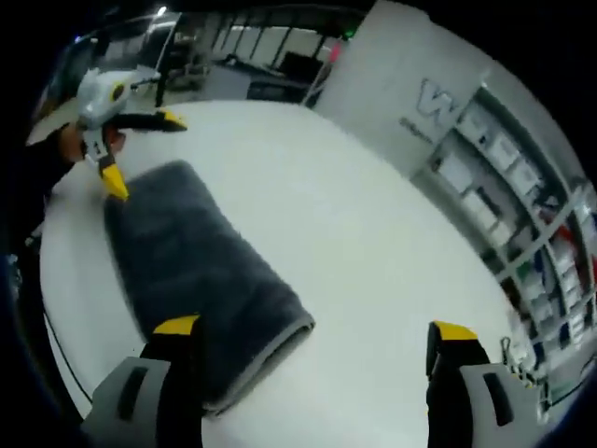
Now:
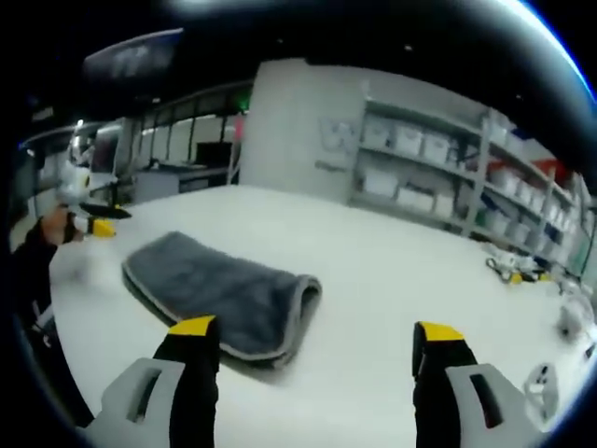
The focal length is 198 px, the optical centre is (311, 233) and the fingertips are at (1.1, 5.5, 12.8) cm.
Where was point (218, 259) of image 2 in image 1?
[206, 226]
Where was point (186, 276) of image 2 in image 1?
[155, 240]
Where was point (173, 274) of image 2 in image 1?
[147, 234]
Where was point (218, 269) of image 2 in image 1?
[197, 245]
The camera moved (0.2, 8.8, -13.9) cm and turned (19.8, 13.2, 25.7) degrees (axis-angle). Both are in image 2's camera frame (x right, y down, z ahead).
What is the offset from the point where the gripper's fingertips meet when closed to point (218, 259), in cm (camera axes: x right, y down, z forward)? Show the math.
In image 1: (206, 226)
Lens distortion: small
Without the rotation = (206, 226) rotated by (-19.8, -13.2, -25.7) degrees = (151, 374)
Disparity in y = 374 - 259 = 115 px
Pixels from centre = 374 - 233 = 141 px
Depth = (focal length × move down - pixels from centre × move ahead) / disparity = (198 × 8.8 - 141 × (-13.9)) / 115 = (1742.4 - (-1959.9)) / 115 = 3702.3 / 115 = 32.2 cm
Right of the camera ≈ -16.5 cm
Down from the camera ≈ 4.6 cm
Offset = (right, down, depth) - fingertips = (-16.5, 4.6, 32.2) - (1.1, 5.5, 12.8) = (-17.6, -0.9, 19.4) cm
Would closing now pinch that exact spot? no
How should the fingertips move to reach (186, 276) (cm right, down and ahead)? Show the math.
In image 1: (155, 240)
Lens distortion: too large to triangulate
Depth ≈ 25.7 cm
Right of the camera ≈ -19.5 cm
Down from the camera ≈ 6.7 cm
Offset = (right, down, depth) - fingertips = (-19.5, 6.7, 25.7) - (1.1, 5.5, 12.8) = (-20.6, 1.2, 12.9) cm
Would closing now pinch that exact spot? no
